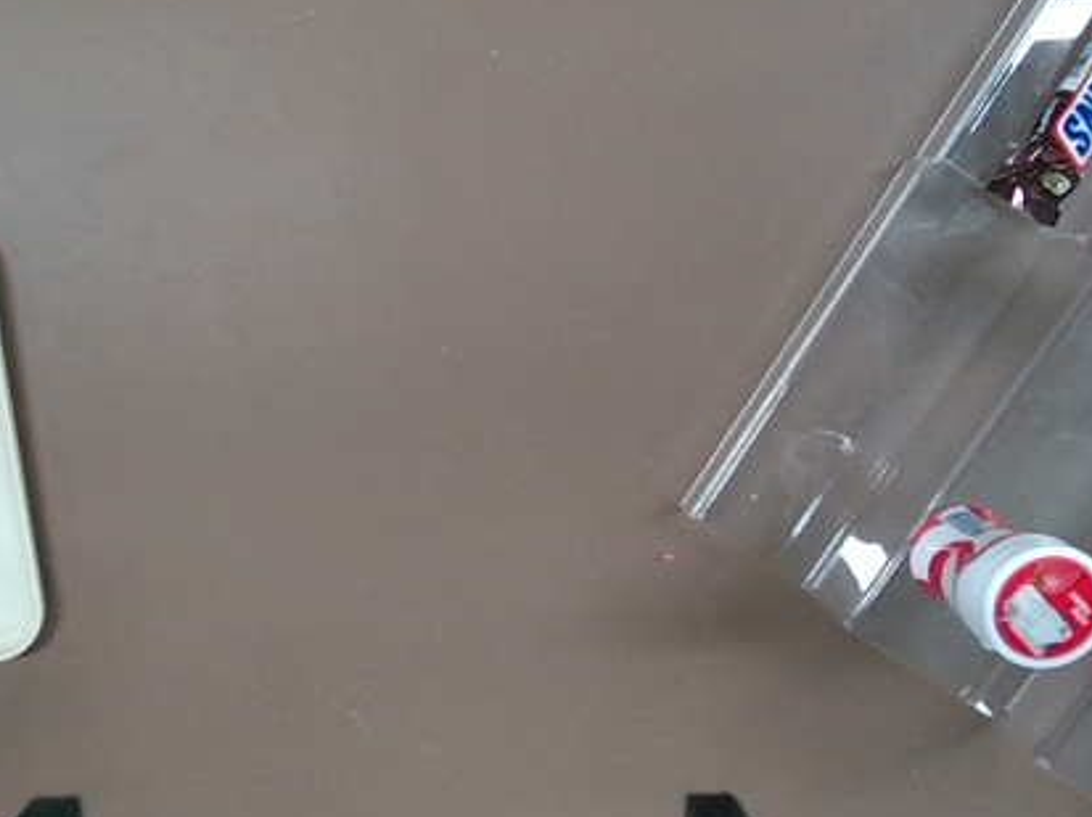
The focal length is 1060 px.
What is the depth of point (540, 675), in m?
0.62
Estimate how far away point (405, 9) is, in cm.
55.6
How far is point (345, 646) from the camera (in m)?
0.62
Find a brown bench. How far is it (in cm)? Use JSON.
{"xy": [390, 347], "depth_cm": 58.9}
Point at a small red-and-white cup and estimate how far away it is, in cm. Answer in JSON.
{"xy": [1014, 585], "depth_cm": 39.5}
